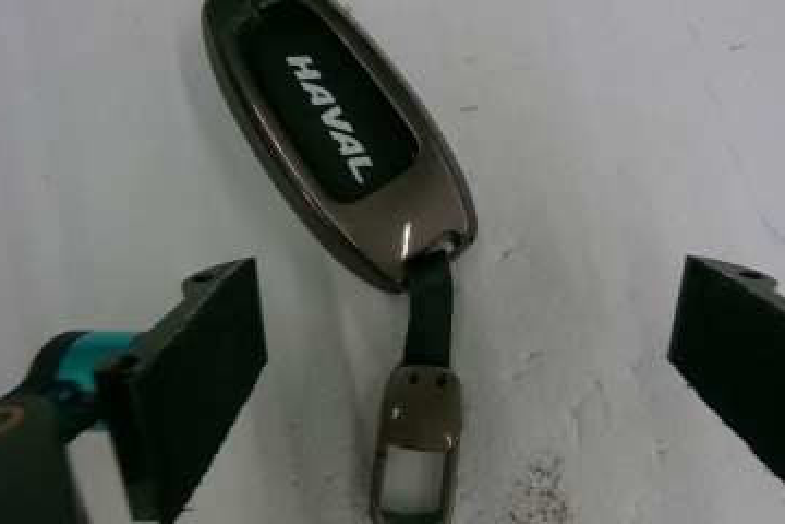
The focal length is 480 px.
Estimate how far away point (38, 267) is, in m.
0.118
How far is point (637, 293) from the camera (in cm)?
13.4
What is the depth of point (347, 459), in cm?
12.1
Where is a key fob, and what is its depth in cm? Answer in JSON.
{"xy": [343, 136], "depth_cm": 11.5}
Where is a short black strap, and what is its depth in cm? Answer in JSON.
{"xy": [428, 348], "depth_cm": 11.8}
